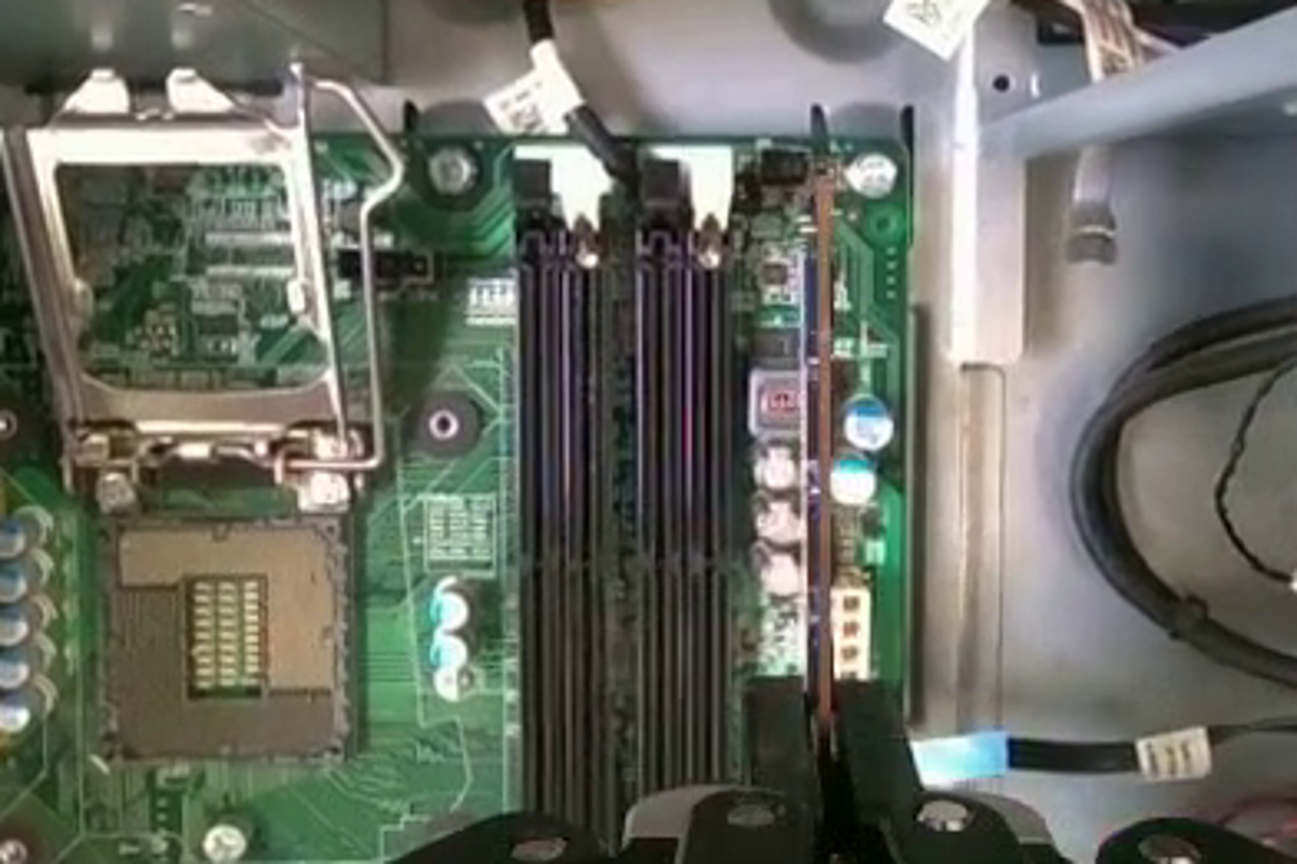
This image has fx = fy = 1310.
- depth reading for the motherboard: 224 millimeters
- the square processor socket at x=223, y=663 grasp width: 40 millimeters
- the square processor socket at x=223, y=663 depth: 225 millimeters
